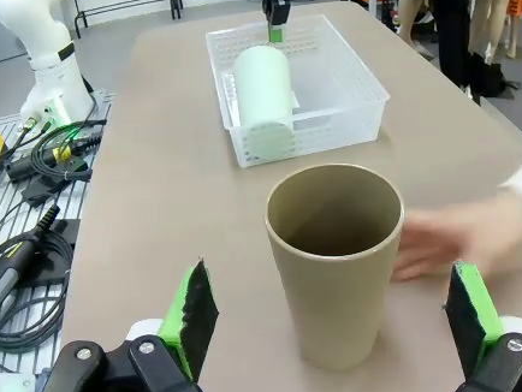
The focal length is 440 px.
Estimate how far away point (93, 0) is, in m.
3.54
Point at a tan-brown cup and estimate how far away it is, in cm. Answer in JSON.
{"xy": [336, 262], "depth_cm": 23.0}
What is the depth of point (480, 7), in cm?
232.4
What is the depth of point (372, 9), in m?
3.09
